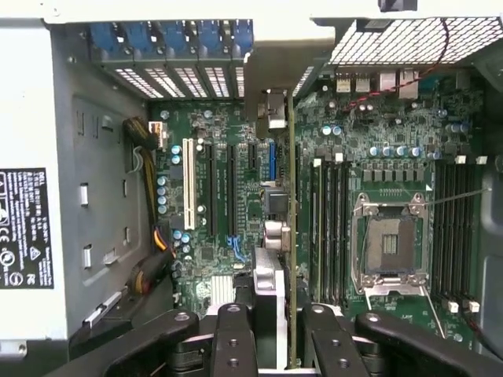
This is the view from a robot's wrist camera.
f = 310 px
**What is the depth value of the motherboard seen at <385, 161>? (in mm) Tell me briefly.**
Its depth is about 304 mm.

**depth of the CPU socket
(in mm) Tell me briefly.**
Roughly 306 mm from the viewpoint.

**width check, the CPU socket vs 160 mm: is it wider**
No

